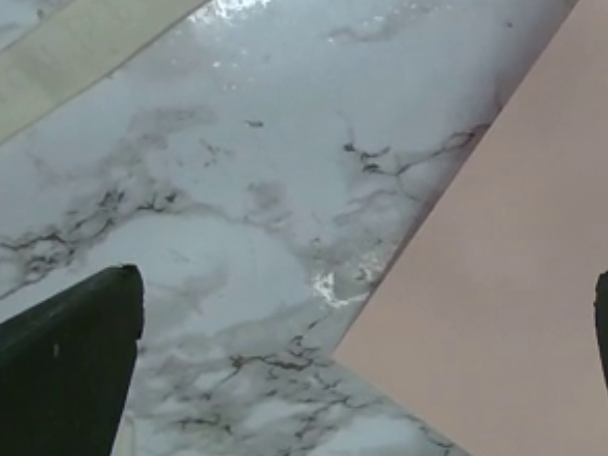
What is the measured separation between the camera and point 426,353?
11.58 inches

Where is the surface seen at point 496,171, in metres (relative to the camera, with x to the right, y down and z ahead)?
(0.065, -0.019, 0.269)

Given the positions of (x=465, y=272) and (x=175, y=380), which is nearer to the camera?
(x=465, y=272)

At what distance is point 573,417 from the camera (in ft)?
0.960

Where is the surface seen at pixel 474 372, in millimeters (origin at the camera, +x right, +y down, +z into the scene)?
(62, 52, 293)

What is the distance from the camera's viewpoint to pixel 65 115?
28.9 centimetres

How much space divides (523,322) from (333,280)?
70 millimetres

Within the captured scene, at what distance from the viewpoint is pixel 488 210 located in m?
0.274

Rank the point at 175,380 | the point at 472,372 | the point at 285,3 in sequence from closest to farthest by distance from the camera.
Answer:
the point at 285,3
the point at 472,372
the point at 175,380

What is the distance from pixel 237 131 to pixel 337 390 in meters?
0.103

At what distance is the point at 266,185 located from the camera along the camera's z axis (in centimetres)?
28.5

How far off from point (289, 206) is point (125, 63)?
7.3 cm

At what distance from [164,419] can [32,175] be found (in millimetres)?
104

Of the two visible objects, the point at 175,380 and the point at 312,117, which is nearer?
the point at 312,117

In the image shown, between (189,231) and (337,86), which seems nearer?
(337,86)

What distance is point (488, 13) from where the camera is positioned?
254 millimetres

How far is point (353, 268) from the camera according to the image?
0.949 ft

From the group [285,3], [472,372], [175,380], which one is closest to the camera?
[285,3]

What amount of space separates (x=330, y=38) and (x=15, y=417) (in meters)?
0.185

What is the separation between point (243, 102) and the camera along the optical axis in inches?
10.92

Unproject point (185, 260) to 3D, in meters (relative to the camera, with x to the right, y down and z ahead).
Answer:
(-0.041, 0.011, 0.299)

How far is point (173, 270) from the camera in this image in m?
0.301

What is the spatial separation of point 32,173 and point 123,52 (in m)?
0.056
